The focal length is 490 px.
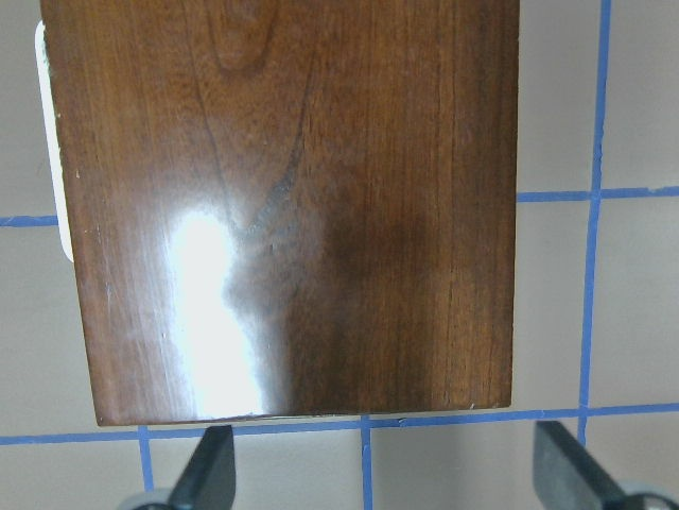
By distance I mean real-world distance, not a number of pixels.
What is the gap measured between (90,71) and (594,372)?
54.5cm

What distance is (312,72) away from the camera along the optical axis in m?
0.271

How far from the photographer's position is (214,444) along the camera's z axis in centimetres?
13.2

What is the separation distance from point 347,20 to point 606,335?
44.2cm

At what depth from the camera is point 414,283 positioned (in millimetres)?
293

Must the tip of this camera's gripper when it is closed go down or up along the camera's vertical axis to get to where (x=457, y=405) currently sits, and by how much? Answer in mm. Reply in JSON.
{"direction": "down", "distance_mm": 35}

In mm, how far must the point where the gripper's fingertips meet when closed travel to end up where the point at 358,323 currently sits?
137

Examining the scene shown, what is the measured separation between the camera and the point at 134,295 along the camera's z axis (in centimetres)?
28.9

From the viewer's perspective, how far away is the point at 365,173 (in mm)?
281

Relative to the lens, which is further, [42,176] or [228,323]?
[42,176]

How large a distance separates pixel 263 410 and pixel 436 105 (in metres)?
0.208

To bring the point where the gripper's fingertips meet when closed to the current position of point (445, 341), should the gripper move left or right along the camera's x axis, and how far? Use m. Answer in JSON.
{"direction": "right", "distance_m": 0.050}

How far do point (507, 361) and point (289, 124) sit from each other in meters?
0.192

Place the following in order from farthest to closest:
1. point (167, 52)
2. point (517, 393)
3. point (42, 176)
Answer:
point (517, 393)
point (42, 176)
point (167, 52)

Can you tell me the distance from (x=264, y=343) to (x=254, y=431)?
0.910 feet

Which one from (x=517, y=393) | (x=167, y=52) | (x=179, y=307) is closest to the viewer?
(x=167, y=52)

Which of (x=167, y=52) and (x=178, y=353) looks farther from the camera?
(x=178, y=353)

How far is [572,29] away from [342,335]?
1.282ft

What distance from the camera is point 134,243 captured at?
28.3 centimetres

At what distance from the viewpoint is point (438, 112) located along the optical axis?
0.906ft

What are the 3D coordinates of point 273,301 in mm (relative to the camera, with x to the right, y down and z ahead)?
(-41, 26, 292)

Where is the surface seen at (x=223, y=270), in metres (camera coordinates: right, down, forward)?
(-0.070, 0.008, 0.288)

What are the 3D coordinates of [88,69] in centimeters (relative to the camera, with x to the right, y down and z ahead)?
(-13.8, -10.2, 26.6)

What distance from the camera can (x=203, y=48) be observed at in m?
0.267

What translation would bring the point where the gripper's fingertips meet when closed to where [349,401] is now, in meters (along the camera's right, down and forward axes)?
(-0.008, 0.032, 0.145)

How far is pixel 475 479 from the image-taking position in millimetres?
553

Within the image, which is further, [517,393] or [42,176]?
[517,393]
